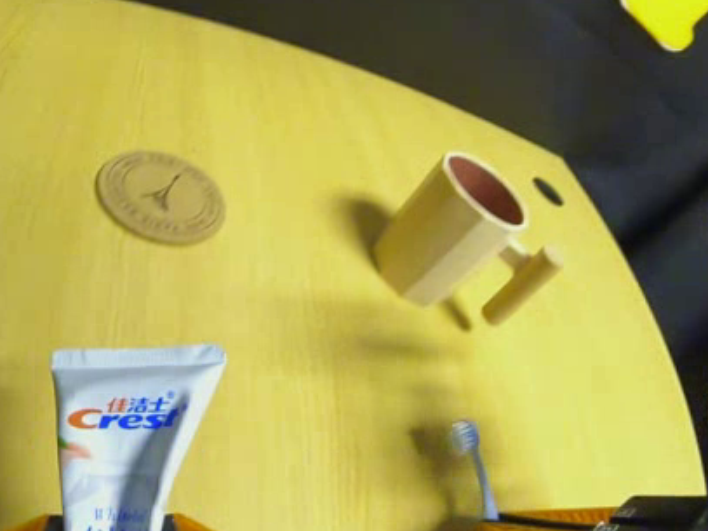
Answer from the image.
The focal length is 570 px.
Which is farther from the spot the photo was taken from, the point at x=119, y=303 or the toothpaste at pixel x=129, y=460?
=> point at x=119, y=303
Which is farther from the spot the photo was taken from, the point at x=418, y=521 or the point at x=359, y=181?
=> point at x=359, y=181
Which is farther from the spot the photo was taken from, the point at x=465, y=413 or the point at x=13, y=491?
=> point at x=465, y=413
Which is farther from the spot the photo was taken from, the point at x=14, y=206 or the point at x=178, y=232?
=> point at x=178, y=232
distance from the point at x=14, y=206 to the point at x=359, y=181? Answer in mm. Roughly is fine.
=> 321
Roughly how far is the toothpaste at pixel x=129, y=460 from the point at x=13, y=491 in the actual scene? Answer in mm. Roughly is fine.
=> 141
